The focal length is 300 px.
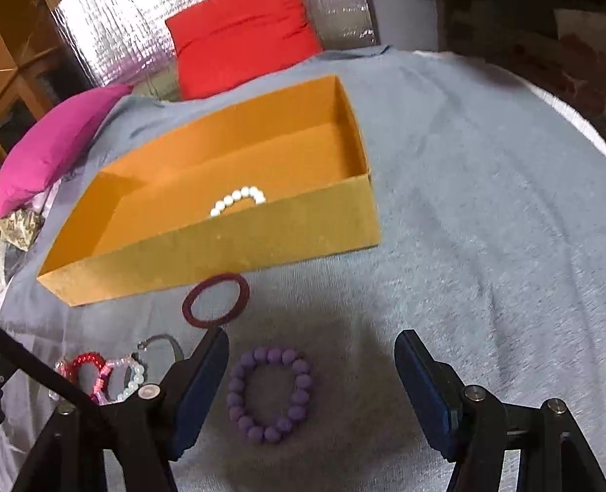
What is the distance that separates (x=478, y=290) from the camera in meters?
0.165

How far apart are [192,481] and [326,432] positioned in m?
0.093

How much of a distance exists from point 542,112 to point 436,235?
0.265m

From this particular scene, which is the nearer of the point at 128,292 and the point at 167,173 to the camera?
the point at 128,292

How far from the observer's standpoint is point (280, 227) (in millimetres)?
193

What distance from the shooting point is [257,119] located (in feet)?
1.094

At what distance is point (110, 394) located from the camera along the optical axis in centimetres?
19.3

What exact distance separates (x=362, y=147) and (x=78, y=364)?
1.061 feet

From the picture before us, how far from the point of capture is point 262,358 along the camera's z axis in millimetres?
177

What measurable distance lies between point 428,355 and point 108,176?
46.4 centimetres

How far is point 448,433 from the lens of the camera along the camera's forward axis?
6.2 centimetres

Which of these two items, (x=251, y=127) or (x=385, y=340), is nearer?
(x=385, y=340)

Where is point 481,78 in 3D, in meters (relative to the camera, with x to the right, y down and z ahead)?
(0.259, -0.248, 0.337)

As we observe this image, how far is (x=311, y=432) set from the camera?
142 millimetres

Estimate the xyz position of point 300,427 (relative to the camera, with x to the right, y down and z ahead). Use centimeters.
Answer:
(-0.2, 10.0, 14.6)

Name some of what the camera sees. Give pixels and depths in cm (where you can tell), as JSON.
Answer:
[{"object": "maroon ring", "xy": [216, 299]}, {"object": "box", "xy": [216, 254], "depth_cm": 21.3}, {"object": "purple bracelet", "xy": [269, 397]}, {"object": "white bracelet", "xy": [236, 197]}]

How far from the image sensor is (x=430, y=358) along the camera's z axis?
8.8 centimetres

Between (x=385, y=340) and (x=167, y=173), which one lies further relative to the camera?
(x=167, y=173)
